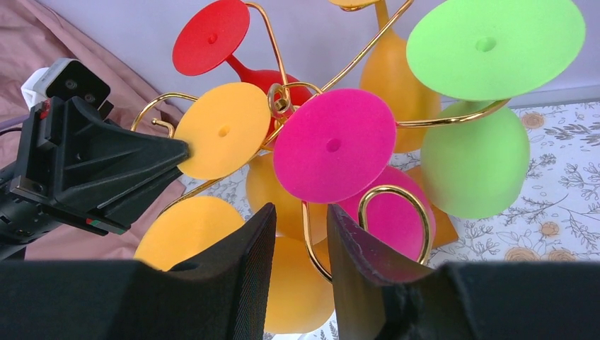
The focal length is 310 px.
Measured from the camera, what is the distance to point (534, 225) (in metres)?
0.398

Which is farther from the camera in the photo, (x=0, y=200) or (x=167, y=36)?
(x=167, y=36)

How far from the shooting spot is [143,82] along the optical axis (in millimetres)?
584

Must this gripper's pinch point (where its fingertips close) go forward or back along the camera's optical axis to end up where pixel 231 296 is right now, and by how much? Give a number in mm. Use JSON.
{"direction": "back", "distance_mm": 88}

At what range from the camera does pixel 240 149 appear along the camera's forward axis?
0.630 feet

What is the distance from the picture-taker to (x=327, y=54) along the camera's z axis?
474 millimetres

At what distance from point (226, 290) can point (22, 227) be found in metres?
0.245

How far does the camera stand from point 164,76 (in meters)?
0.574

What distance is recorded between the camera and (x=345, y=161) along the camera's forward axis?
0.162 m

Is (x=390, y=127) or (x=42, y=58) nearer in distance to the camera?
(x=390, y=127)

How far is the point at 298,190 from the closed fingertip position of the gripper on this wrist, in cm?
1.9

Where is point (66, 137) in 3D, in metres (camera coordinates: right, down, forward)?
(-0.165, -0.025, 0.211)

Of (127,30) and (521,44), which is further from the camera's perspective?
(127,30)

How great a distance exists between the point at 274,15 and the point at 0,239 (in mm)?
377

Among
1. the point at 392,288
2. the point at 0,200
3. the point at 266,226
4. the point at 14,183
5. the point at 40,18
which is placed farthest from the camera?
the point at 40,18

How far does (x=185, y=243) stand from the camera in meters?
0.166

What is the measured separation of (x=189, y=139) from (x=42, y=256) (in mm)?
576

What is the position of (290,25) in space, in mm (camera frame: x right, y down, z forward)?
(-18, -210, 433)

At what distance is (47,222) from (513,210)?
1.681 ft

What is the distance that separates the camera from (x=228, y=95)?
21.4 centimetres

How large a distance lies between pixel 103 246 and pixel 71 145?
0.523 metres

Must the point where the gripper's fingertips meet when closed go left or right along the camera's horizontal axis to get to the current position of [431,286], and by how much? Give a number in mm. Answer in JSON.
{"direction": "right", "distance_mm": 17}

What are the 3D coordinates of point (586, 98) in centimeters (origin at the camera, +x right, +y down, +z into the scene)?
(41.5, -10.9, 44.2)

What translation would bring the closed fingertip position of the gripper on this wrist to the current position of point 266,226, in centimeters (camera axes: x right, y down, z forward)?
(-1.3, 0.2, -3.1)

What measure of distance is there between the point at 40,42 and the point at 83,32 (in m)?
0.061

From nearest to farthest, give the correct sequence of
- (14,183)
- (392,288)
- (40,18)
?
(392,288), (14,183), (40,18)

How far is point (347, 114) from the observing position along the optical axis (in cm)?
17.2
